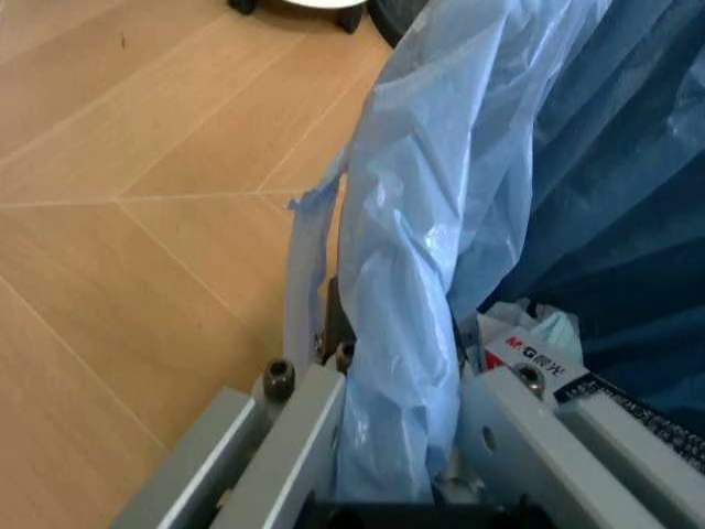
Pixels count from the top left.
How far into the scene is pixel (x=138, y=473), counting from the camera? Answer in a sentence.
The distance between the lens and pixel (x=138, y=473) is 36 cm.
